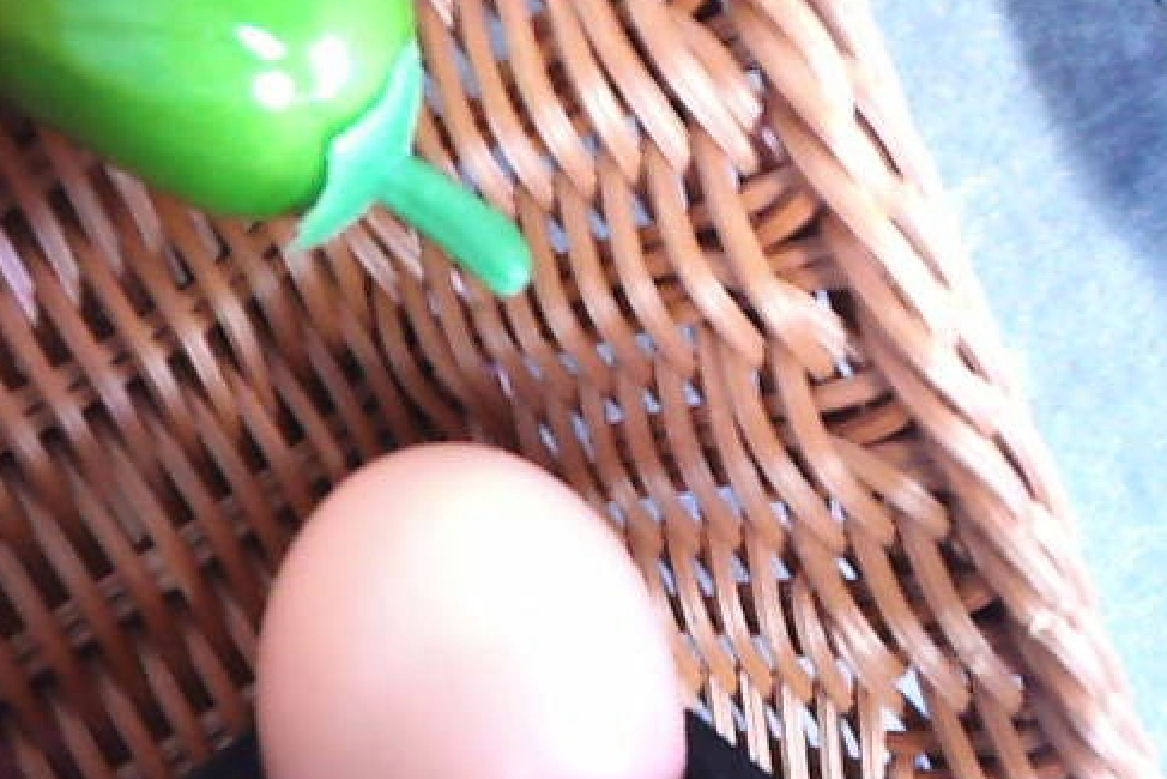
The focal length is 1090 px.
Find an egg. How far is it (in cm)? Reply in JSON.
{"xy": [470, 691], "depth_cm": 9.0}
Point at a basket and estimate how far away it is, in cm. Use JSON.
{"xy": [27, 408], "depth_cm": 12.0}
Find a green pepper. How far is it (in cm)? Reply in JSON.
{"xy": [226, 49], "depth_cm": 9.0}
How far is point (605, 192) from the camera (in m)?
0.110
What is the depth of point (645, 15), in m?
0.098
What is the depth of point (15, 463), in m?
0.122
